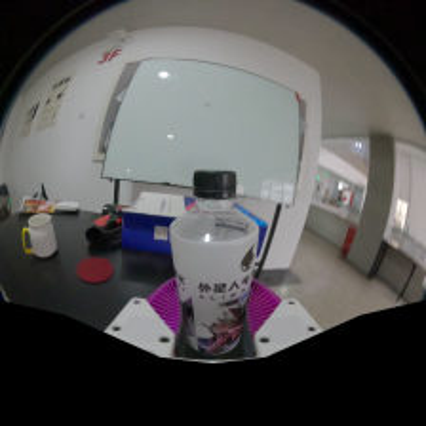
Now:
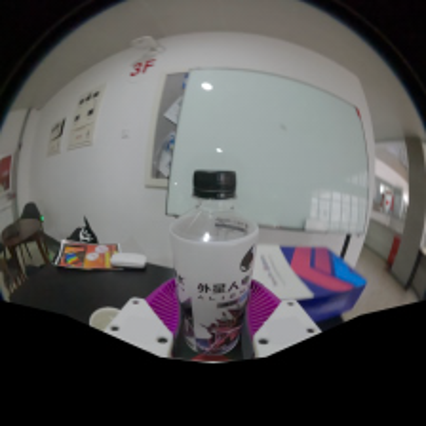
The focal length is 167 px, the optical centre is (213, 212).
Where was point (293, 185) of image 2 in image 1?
[211, 152]
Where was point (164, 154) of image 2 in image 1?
[109, 132]
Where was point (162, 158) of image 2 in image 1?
[107, 135]
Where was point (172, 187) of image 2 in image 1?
[108, 154]
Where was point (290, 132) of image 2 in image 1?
[213, 109]
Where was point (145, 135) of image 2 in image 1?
[98, 116]
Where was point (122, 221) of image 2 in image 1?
[71, 195]
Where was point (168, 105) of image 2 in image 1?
[121, 89]
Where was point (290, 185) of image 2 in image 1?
[207, 152]
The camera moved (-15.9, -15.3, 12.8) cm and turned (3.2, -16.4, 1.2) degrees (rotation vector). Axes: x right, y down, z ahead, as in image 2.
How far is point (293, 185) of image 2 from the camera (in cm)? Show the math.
Same point in image 1: (211, 152)
Lens distortion: too large to triangulate
Estimated depth ~ 74.8 cm
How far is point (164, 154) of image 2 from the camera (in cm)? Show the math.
Same point in image 1: (109, 132)
Lens distortion: too large to triangulate
Estimated depth ~ 117.9 cm
